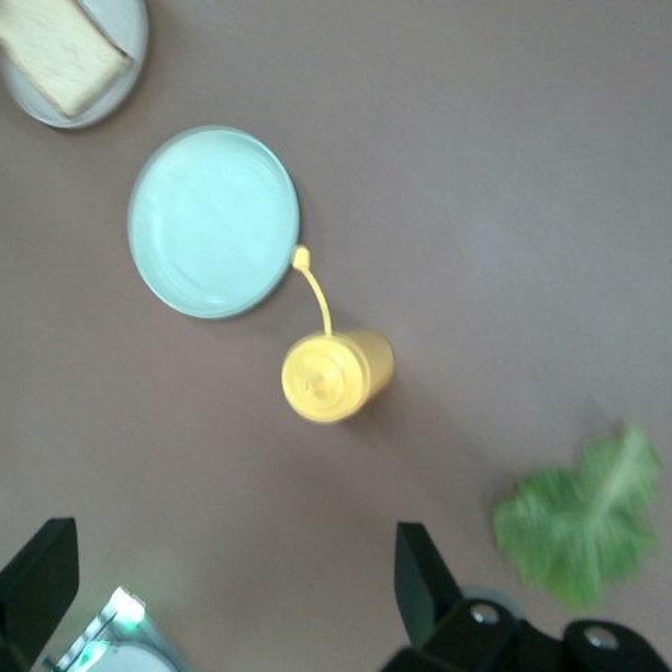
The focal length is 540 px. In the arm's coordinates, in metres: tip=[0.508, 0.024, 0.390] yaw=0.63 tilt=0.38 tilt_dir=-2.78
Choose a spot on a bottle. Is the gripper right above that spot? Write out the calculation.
Bottle: at (333, 370)
Where the gripper would land: (409, 391)
Error right in the picture ≈ -0.032 m
Error up in the picture ≈ 0.032 m
Picture right, in the arm's axes = (cos(yaw), sin(yaw)) = (cos(0.63), sin(0.63)) = (0.808, 0.589)
Picture up, in the arm's axes = (-sin(yaw), cos(yaw)) = (-0.589, 0.808)
Move = error right × picture right + error up × picture up = -0.032 × (0.808, 0.589) + 0.032 × (-0.589, 0.808) = (-0.045, 0.007) m
New position = tip + move = (0.508, 0.024) + (-0.045, 0.007) = (0.463, 0.031) m
Distance to move = √((-0.045)² + 0.007²) = 0.046 m
Lined up (within 0.02 m)? 0.046 ≥ 0.02, so no
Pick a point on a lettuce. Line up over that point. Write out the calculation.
Lettuce: at (583, 520)
Where the gripper would land: (409, 391)
Error right in the picture ≈ 0.149 m
Error up in the picture ≈ -0.106 m
Picture right, in the arm's axes = (cos(yaw), sin(yaw)) = (cos(0.63), sin(0.63)) = (0.808, 0.589)
Picture up, in the arm's axes = (-sin(yaw), cos(yaw)) = (-0.589, 0.808)
Move = error right × picture right + error up × picture up = 0.149 × (0.808, 0.589) + (-0.106) × (-0.589, 0.808) = (0.183, 0.002) m
New position = tip + move = (0.508, 0.024) + (0.183, 0.002) = (0.691, 0.026) m
Distance to move = √(0.183² + 0.002²) = 0.183 m
Lined up already (within 0.02 m)? 0.183 ≥ 0.02, so no
